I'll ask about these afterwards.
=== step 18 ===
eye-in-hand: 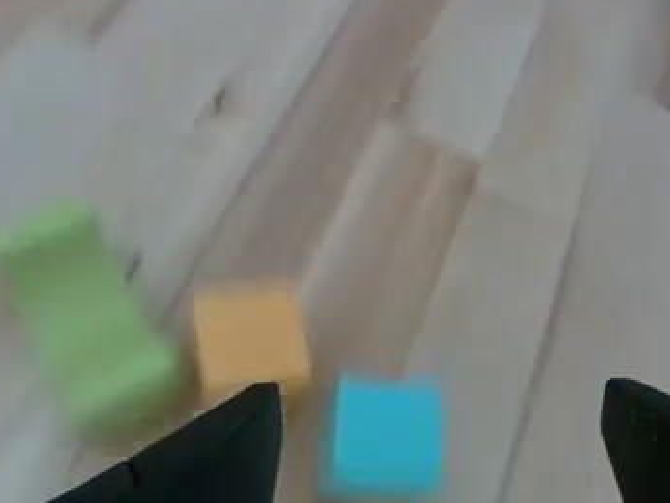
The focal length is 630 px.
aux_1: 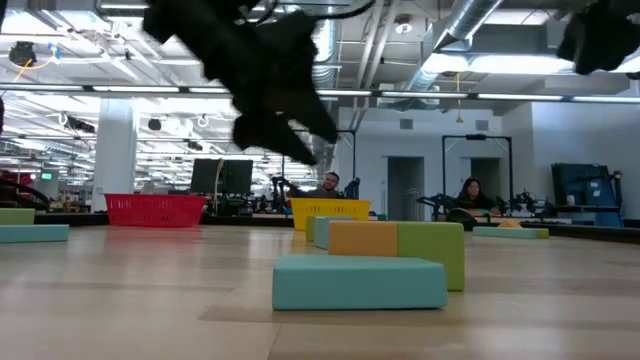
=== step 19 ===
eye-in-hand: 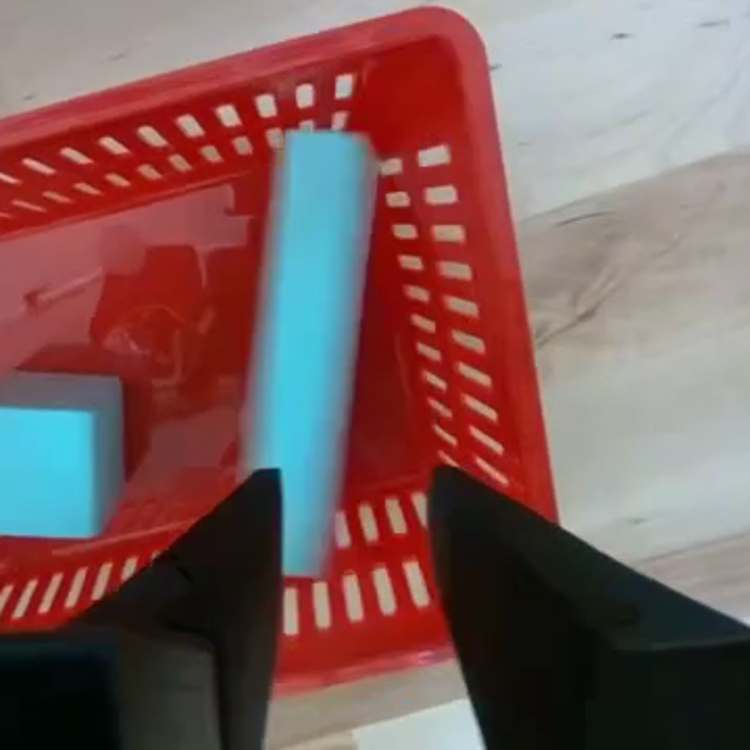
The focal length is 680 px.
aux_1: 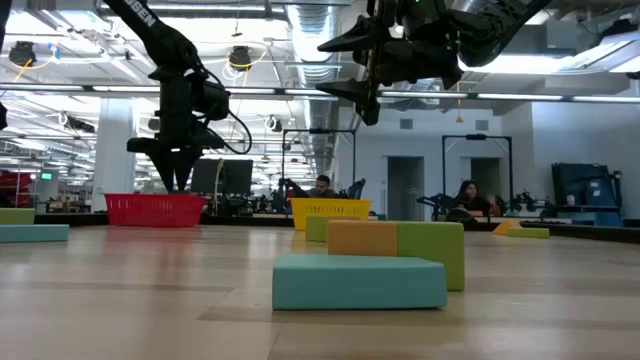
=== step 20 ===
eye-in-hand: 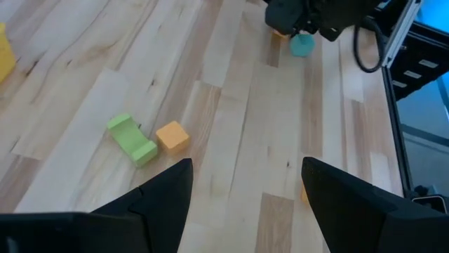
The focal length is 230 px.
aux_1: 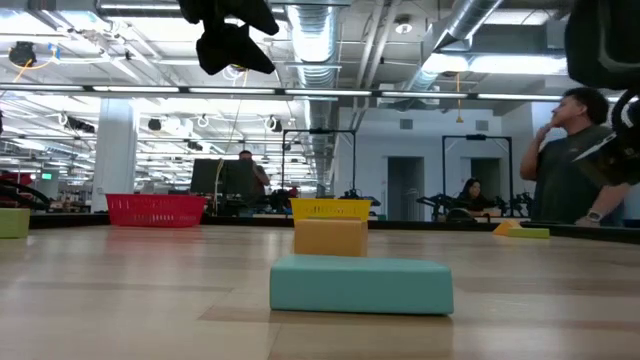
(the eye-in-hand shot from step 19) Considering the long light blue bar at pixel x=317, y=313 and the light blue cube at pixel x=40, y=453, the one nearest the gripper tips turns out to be the long light blue bar.
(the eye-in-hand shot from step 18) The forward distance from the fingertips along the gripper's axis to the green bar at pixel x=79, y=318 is 6.8 cm.
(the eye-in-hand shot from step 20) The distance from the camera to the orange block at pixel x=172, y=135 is 27.8 cm.
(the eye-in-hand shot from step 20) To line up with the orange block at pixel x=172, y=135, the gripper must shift left.
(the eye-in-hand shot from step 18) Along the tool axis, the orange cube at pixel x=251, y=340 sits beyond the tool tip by 5.9 cm.
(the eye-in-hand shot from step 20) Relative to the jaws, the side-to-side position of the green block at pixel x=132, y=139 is 12.9 cm left.
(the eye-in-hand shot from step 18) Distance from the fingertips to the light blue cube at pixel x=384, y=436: 6.1 cm.
